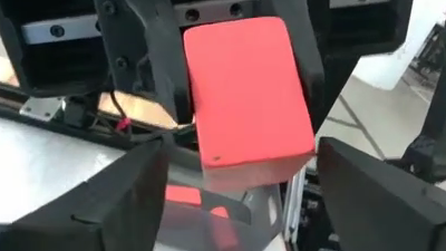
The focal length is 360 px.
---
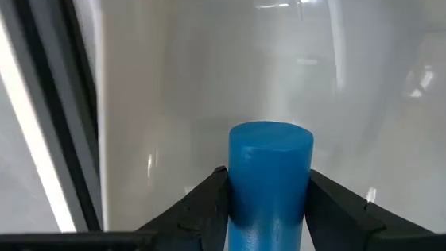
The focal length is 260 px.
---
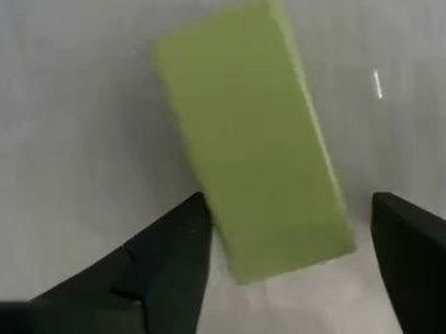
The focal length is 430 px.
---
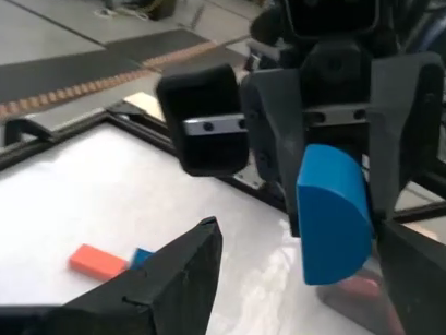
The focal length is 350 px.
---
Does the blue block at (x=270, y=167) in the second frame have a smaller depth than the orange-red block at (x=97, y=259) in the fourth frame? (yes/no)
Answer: Yes.
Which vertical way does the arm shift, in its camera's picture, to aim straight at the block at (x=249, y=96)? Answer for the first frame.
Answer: Up.
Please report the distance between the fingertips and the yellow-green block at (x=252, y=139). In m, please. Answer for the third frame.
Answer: 0.028 m.
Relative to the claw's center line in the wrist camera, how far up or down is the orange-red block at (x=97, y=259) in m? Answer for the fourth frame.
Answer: Down by 0.188 m.
